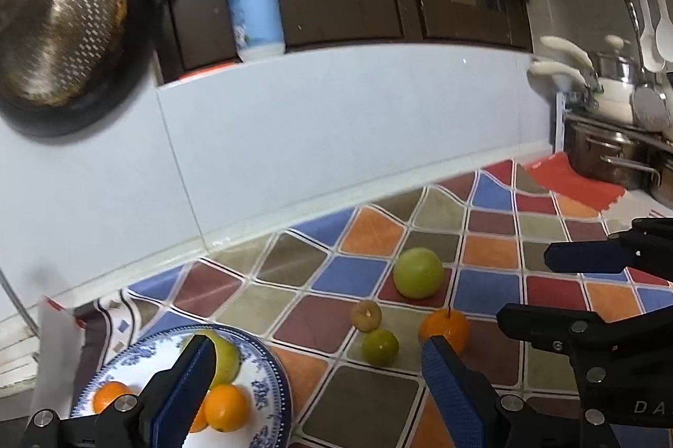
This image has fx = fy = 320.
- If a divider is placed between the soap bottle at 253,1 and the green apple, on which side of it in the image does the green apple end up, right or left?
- Right.
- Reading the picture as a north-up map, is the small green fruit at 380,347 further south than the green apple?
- Yes.
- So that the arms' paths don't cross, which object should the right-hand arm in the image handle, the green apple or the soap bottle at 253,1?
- The green apple.
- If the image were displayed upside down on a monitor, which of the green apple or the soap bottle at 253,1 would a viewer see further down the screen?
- The soap bottle.
